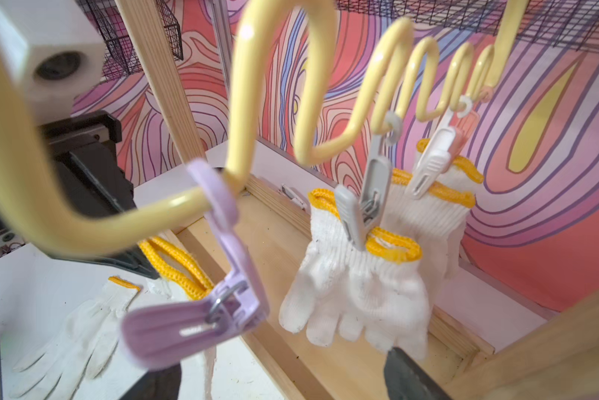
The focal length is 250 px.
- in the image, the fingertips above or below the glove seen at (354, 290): Below
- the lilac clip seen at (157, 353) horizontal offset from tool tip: Left by 0.034 metres
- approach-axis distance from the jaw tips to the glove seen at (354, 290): 0.110 metres
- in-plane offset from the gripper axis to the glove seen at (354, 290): Right by 0.059 metres, then down by 0.063 metres
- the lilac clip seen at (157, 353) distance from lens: 0.066 metres
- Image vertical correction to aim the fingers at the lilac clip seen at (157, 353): Up
